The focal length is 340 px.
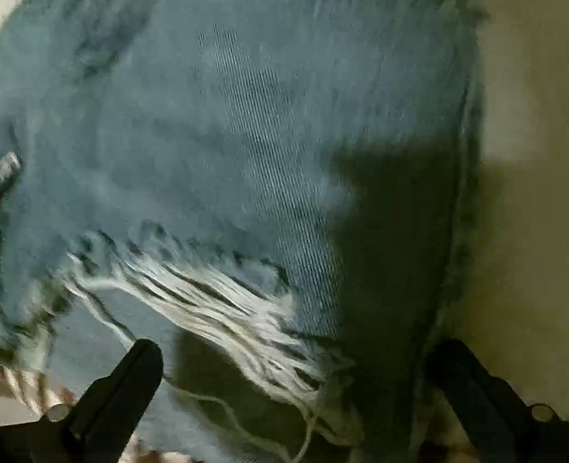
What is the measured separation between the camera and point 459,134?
0.136 metres

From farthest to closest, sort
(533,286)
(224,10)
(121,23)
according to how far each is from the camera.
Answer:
(121,23) > (224,10) > (533,286)

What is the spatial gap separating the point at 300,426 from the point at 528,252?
0.139 m

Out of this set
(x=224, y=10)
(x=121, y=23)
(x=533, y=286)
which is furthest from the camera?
(x=121, y=23)

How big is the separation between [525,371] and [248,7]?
0.820 ft

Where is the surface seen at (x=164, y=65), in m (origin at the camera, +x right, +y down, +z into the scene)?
(-0.075, -0.103, 0.181)

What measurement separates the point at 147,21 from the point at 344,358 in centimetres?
24.7

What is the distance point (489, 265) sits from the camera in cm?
13.6

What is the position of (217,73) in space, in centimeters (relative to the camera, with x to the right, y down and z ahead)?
(-3.8, -8.8, 17.0)

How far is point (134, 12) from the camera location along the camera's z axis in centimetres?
19.8

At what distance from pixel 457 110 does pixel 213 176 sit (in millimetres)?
123

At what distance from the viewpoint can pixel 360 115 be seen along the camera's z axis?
14.5 cm

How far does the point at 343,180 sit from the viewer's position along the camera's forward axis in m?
0.146

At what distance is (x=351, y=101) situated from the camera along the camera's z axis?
0.481 feet

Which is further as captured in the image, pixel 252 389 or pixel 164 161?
pixel 164 161

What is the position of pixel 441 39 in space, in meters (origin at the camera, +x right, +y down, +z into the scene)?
(0.078, -0.098, 0.137)

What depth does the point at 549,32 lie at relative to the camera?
13.2cm

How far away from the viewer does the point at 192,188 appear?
0.167 meters

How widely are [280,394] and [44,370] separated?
0.196 metres

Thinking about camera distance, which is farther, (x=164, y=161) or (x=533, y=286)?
(x=164, y=161)

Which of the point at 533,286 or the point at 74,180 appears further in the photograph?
the point at 74,180

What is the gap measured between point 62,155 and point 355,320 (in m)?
0.216

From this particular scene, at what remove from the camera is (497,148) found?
13.7cm
